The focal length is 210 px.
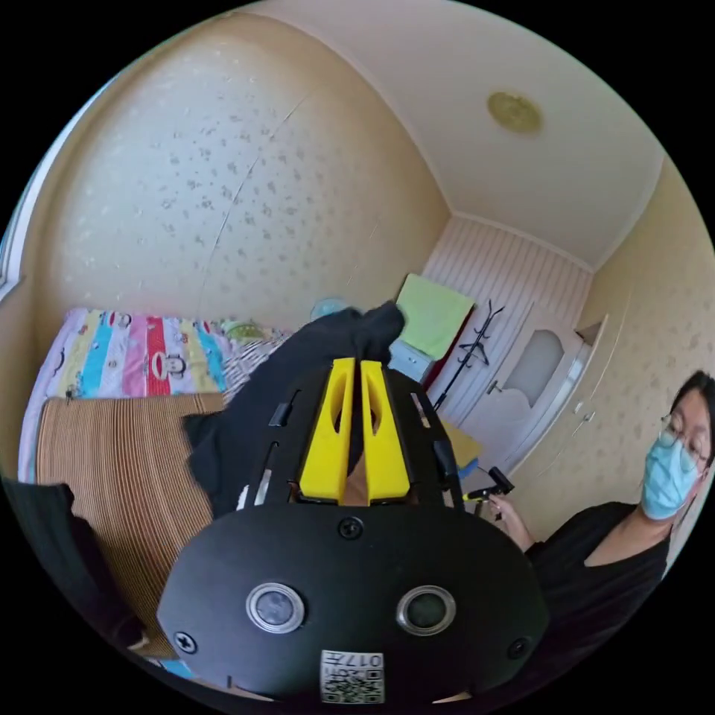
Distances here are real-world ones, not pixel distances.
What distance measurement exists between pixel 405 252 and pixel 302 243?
1436mm

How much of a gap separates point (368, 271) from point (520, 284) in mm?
1944

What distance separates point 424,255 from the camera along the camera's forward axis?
268.6 cm

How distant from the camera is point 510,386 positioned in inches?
82.60

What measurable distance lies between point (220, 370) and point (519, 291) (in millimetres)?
3100

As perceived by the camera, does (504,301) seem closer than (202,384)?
No

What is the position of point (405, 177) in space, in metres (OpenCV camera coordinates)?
(0.481, -2.089, 1.758)

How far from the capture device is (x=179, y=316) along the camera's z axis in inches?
42.87

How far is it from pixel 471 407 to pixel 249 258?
9.030 ft

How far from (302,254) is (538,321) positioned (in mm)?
2585

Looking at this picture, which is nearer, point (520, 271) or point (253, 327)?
point (253, 327)

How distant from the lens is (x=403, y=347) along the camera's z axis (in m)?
2.512

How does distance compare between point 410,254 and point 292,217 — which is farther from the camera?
point 410,254

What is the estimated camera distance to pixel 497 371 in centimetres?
217.2

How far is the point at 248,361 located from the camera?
1.138 m

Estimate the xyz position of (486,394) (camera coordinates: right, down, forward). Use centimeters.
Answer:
(150.4, 35.0, 227.8)

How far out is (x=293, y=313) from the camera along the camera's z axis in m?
1.778

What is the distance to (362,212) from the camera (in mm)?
1688

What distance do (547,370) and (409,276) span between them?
6.869 feet

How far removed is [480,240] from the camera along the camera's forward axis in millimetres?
2385

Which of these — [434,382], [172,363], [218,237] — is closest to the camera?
[172,363]

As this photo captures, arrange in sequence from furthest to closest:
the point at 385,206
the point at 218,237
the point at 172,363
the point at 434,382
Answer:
the point at 434,382 > the point at 385,206 > the point at 218,237 > the point at 172,363

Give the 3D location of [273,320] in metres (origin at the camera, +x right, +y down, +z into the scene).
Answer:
(-0.756, -0.380, 1.680)
